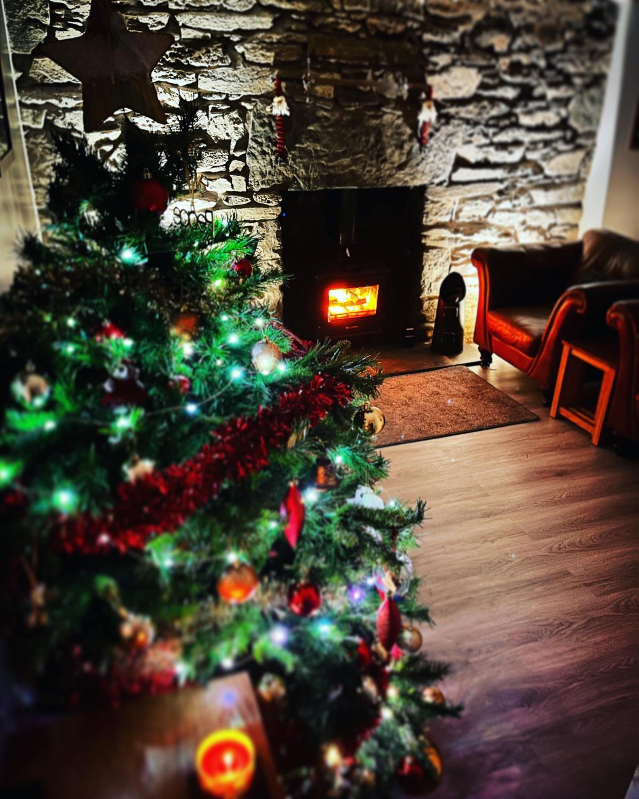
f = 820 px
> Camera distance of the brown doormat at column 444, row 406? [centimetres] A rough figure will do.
418 centimetres
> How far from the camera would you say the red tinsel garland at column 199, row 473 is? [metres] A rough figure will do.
1.91 metres
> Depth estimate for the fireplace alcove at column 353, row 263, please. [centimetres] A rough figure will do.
457 centimetres
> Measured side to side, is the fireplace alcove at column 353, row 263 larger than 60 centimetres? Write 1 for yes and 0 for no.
1
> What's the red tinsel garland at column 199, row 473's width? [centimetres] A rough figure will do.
11 centimetres
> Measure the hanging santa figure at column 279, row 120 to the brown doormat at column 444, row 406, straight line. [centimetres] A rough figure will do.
167 centimetres
